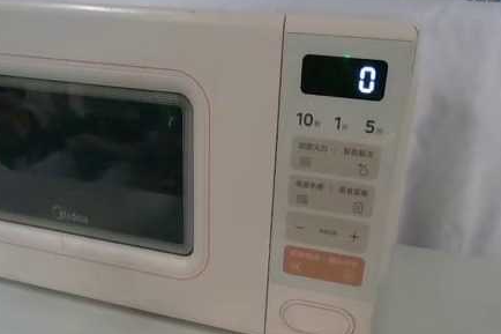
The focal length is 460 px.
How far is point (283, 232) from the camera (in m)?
0.33
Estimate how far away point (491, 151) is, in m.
0.62
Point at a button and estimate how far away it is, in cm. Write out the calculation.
Pixel: (316, 320)
Edges: (280, 312), (353, 328)
Span in pixels = √((353 − 280)² + (328 − 312)²) = 75 px
Physical span ≈ 5.8 cm
Depth = focal length × physical span ÷ span in pixels = 460 × 5.8 ÷ 75 = 35.6 cm
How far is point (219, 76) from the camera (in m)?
0.30
